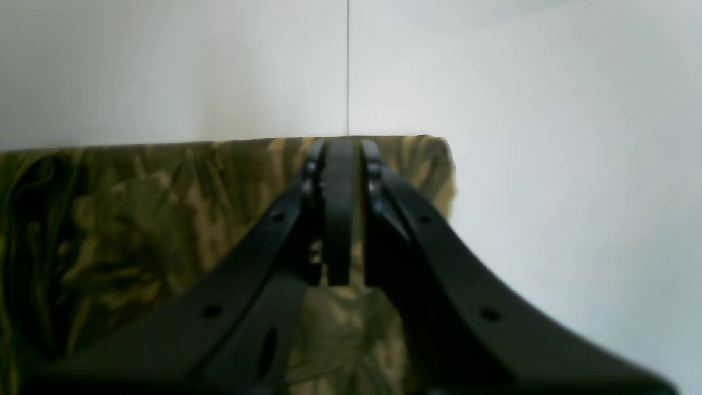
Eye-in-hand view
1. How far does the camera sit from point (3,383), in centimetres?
27.7 centimetres
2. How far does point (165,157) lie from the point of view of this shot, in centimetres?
28.1 centimetres
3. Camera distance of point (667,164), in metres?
0.248 metres
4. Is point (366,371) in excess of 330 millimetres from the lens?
No
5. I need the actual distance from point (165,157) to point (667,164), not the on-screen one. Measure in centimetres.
39.5 centimetres
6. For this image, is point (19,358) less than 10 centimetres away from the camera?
No
